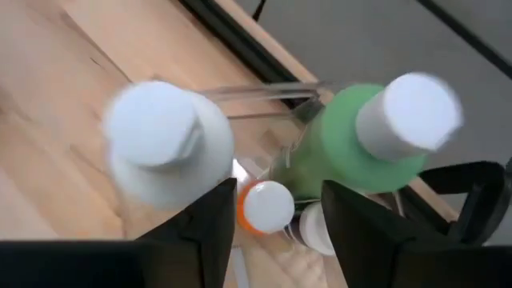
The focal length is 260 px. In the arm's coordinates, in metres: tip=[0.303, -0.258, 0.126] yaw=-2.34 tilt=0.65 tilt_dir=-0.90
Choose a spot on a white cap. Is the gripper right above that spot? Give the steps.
White cap: at (410, 118)
Where the gripper would land: (269, 197)
Error right in the image ≈ 0.039 m
Error up in the image ≈ 0.021 m
Image right, in the arm's axes = (cos(yaw), sin(yaw)) = (cos(-2.34), sin(-2.34)) = (-0.696, -0.718)
Image up, in the arm's axes = (-sin(yaw), cos(yaw)) = (0.718, -0.696)
Move = error right × image right + error up × image up = 0.039 × (-0.696, -0.718) + 0.021 × (0.718, -0.696) = (-0.012, -0.043) m
New position = tip + move = (0.303, -0.258) + (-0.012, -0.043) = (0.291, -0.301) m
Distance to move = √((-0.012)² + (-0.043)²) = 0.045 m
Lined up (within 0.02 m)? 0.045 ≥ 0.02, so no
